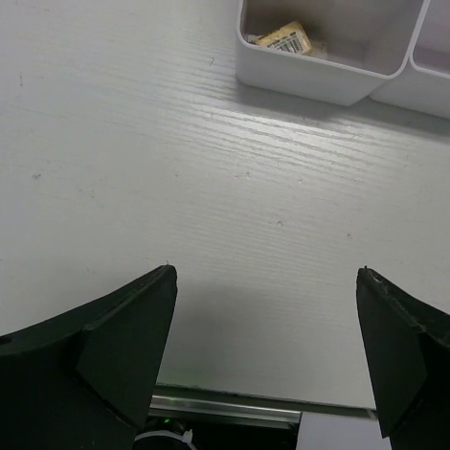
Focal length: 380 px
To grasp the beige eraser at (x=290, y=38), the jaws have to slide right.
Along the gripper's pointing direction, the beige eraser at (x=290, y=38) lies ahead of the fingertips by seventeen centimetres.
